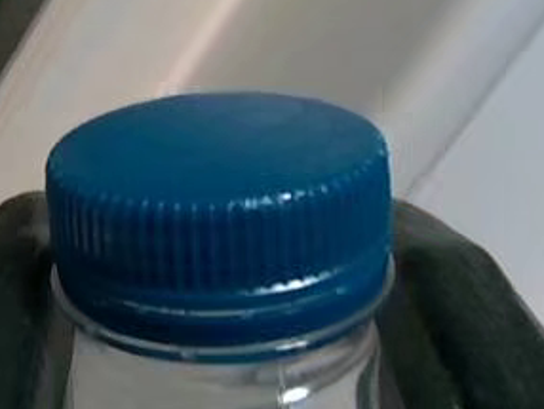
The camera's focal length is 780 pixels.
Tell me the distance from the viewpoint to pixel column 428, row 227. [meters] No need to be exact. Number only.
0.08
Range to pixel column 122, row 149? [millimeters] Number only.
71
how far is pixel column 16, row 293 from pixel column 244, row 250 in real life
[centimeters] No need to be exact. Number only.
2
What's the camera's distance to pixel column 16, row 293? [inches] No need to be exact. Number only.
3
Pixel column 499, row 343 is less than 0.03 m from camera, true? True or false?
false
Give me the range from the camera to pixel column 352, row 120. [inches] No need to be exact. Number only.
3
